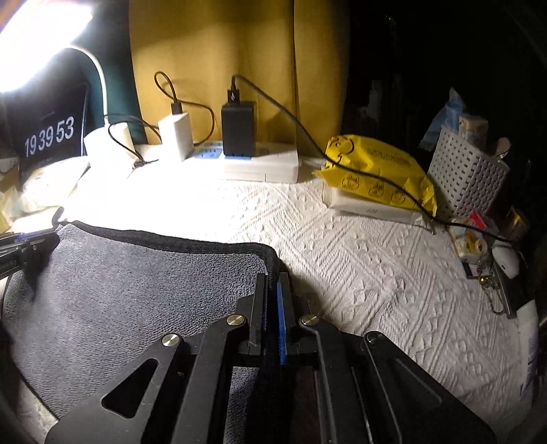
[request] I want to know how far the point at column 278, row 61 is from the camera.
A: 21 cm
B: 45 cm
[reply] A
[request] I want to know how far the point at column 193, row 124 is from the camera.
A: 29 cm
B: 20 cm
[reply] A
[request] I want to know how far the point at column 219, row 332 is from the camera.
A: 7 cm
B: 3 cm
[reply] A
[request] I want to know how far the point at column 266, row 395 is from the camera.
A: 15 cm
B: 6 cm
C: 9 cm
D: 3 cm
[reply] C
[request] I want to know how far the point at column 143, row 248 is from the camera.
A: 27 cm
B: 16 cm
[reply] B
[request] I want to know how far the point at column 404, row 271 is from the camera.
A: 27 cm
B: 16 cm
C: 75 cm
D: 45 cm
[reply] B
